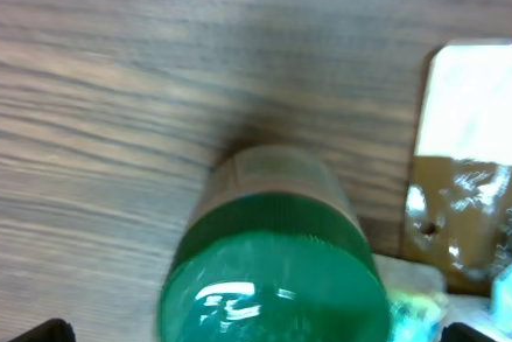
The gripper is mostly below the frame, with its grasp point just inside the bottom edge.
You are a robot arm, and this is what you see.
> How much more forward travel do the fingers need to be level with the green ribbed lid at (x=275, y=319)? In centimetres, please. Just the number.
0.8
